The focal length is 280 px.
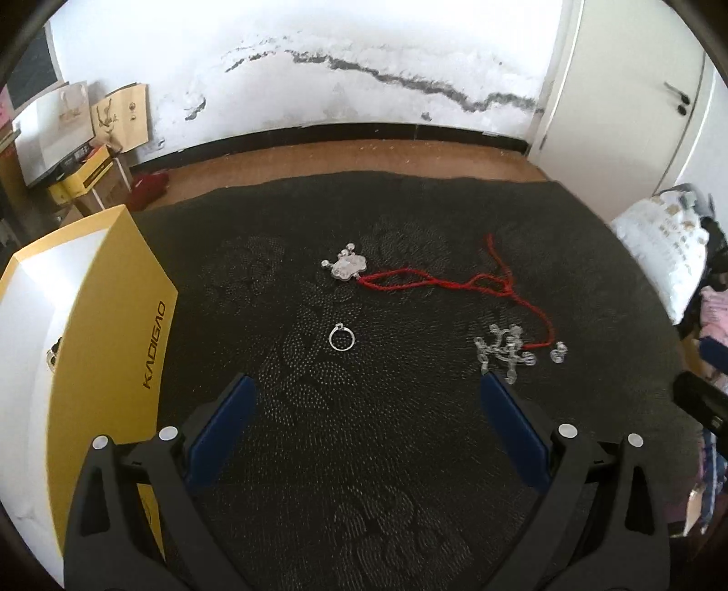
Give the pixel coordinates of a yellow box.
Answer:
(105, 318)

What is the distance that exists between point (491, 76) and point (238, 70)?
4.378 feet

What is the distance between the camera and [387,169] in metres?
1.195

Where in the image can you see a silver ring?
[342, 339]

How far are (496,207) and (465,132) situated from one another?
141.7 cm

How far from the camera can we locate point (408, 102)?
3.981 feet

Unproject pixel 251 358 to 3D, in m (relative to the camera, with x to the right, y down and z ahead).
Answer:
(-0.086, 0.048, 0.196)

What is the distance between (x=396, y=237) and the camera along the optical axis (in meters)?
0.278

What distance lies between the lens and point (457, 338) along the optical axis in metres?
0.216

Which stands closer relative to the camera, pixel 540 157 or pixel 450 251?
pixel 450 251

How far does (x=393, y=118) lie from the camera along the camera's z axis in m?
1.283

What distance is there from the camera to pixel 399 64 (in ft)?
3.376

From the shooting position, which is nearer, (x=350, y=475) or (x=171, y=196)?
(x=350, y=475)

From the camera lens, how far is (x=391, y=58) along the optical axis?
3.282 ft

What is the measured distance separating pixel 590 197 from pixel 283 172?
1605mm

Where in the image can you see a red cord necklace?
(437, 283)

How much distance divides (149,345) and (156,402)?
4.5cm

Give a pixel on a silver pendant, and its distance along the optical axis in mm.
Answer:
[347, 266], 247 mm

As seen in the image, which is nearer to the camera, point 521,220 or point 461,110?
point 521,220

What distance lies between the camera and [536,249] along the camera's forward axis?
0.289 meters

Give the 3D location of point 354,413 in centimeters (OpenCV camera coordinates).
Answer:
(-0.7, 8.1, 17.9)

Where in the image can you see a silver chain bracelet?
(499, 350)
